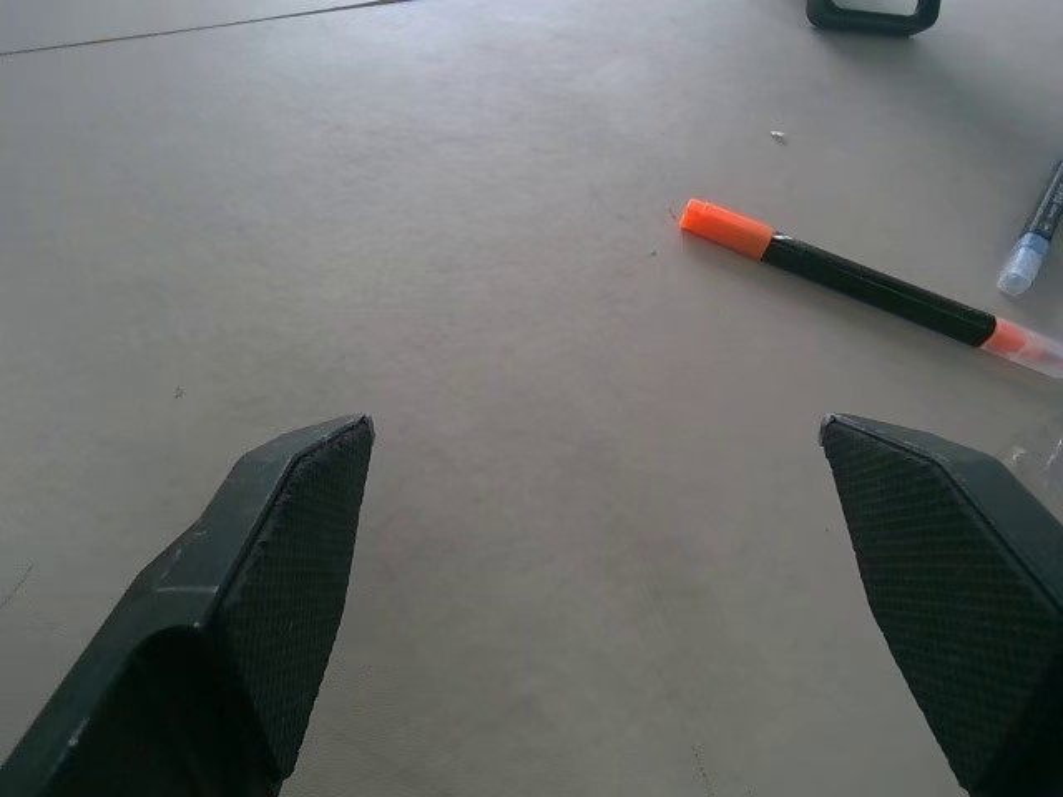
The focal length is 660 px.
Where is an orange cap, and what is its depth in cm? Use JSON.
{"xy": [715, 223], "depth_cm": 23.5}
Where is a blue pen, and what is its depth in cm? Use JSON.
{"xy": [1027, 256], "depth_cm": 24.9}
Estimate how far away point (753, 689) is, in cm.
13.9
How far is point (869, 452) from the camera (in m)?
0.088
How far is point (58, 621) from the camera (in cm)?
12.3
